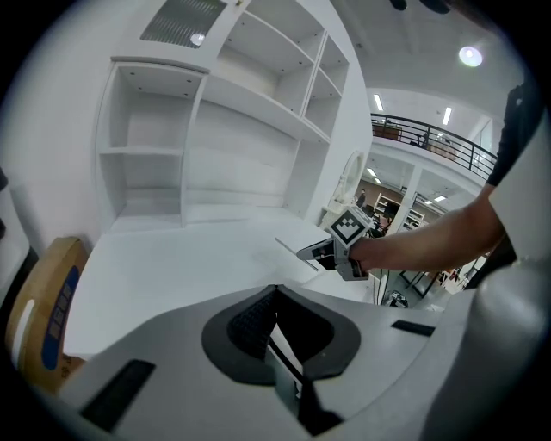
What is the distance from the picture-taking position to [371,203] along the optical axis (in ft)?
14.840

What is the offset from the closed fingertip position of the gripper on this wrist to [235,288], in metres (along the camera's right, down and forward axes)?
(-0.095, 0.097, 0.159)

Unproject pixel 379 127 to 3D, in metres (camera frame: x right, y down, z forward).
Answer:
(3.260, -2.942, 2.865)

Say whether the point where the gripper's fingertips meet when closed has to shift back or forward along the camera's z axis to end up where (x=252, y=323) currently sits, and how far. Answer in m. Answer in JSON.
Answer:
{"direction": "back", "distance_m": 0.041}

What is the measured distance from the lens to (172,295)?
19.8cm

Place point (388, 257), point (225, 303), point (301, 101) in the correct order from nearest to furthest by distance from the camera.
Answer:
point (225, 303), point (388, 257), point (301, 101)

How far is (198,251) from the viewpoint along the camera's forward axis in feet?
1.106

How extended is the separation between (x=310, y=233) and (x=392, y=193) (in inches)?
217.74

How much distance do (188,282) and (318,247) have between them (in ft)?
1.015

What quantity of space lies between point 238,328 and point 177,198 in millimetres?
677

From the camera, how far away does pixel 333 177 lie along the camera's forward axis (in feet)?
4.492

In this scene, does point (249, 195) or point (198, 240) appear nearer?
point (198, 240)

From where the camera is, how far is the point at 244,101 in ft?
1.338

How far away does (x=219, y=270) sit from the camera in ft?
0.985

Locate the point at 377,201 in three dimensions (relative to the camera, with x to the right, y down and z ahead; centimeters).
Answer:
(403.1, -79.7, 429.7)

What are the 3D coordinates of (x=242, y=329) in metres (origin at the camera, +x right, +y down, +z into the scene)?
(-0.018, 0.062, 0.061)

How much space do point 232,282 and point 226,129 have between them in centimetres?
67.0

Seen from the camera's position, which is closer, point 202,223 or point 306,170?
point 202,223

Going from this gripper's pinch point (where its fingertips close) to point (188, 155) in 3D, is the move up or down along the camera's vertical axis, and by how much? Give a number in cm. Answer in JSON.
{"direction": "up", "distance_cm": 25.3}

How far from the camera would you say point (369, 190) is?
4528 millimetres

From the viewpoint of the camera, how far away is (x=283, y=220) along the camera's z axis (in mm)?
732

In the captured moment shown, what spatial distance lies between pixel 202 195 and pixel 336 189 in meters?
1.505

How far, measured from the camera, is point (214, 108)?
461 millimetres

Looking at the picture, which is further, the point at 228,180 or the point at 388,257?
the point at 228,180

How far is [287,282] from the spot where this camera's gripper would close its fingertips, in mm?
245

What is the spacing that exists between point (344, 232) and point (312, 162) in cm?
68.6

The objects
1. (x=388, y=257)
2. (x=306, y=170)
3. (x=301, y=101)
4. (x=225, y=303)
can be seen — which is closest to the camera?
(x=225, y=303)
